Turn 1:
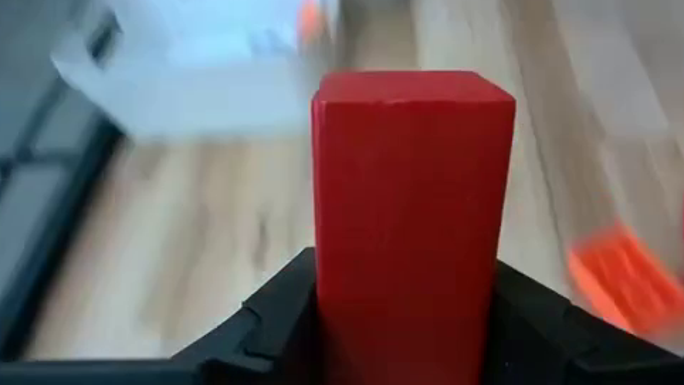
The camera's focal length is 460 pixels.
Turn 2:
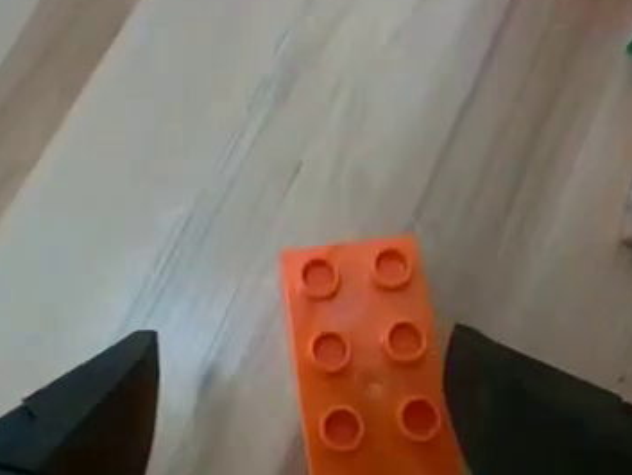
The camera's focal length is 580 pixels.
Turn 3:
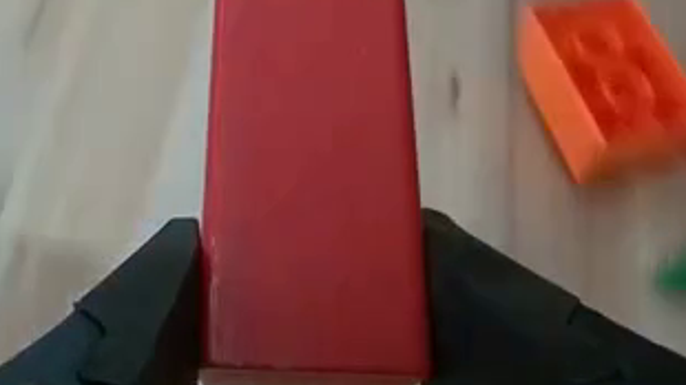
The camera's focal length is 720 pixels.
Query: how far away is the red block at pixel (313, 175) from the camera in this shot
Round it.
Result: 10cm
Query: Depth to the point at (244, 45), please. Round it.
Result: 10cm
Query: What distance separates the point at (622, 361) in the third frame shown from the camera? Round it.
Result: 7cm
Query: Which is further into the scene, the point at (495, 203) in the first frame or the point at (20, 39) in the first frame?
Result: the point at (20, 39) in the first frame
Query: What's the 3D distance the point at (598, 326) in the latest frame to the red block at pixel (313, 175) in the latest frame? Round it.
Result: 4cm
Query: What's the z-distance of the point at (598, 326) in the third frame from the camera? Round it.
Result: 8cm
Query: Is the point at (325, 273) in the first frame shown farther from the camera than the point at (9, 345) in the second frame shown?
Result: no
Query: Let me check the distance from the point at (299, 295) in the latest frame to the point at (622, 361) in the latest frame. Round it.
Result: 4cm
